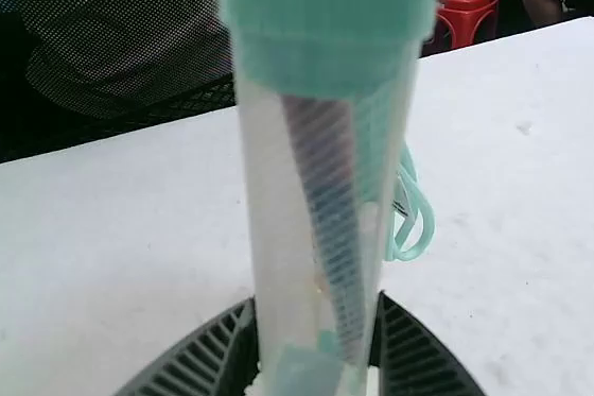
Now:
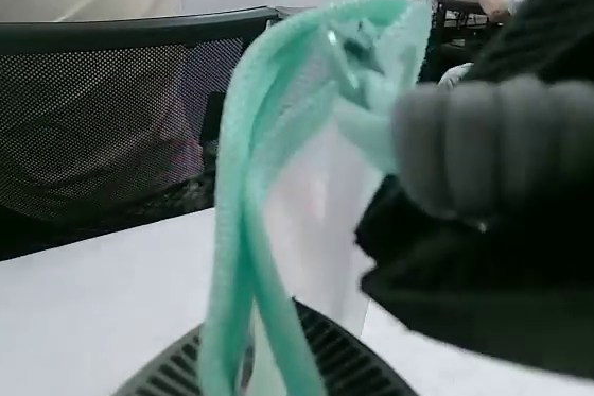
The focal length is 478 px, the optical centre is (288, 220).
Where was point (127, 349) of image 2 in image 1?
[177, 244]
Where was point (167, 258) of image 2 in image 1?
[214, 155]
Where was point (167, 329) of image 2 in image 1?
[216, 226]
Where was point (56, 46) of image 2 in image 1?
out of view
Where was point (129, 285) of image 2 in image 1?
[177, 181]
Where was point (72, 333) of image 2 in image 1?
[122, 227]
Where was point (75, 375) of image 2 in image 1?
[127, 267]
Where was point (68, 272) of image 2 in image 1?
[116, 167]
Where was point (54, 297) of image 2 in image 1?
[103, 192]
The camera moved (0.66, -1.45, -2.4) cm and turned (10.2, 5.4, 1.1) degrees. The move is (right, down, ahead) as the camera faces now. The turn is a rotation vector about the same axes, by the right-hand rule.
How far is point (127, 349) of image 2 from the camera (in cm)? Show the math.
Match in image 1: (177, 244)
Lens distortion: small
Without the rotation = (177, 244) rotated by (-10.2, -5.4, -1.1) degrees = (126, 336)
Shift in y = 336 - 349 = -13 px
Pixels from centre = 336 - 220 = 116 px
Depth = (focal length × move down - pixels from centre × move ahead) / shift = (478 × (-1.45) - 116 × (-2.4)) / (-13) = (-693.1 - (-278.4)) / (-13) = -414.7 / (-13) = 31.9 cm
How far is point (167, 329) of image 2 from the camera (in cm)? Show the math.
Match in image 1: (216, 226)
Lens distortion: small
Without the rotation = (216, 226) rotated by (-10.2, -5.4, -1.1) degrees = (168, 315)
Shift in y = 315 - 329 = -14 px
Pixels from centre = 315 - 220 = 95 px
Depth = (focal length × move down - pixels from centre × move ahead) / shift = (478 × (-1.45) - 95 × (-2.4)) / (-14) = (-693.1 - (-228)) / (-14) = -465.1 / (-14) = 33.2 cm
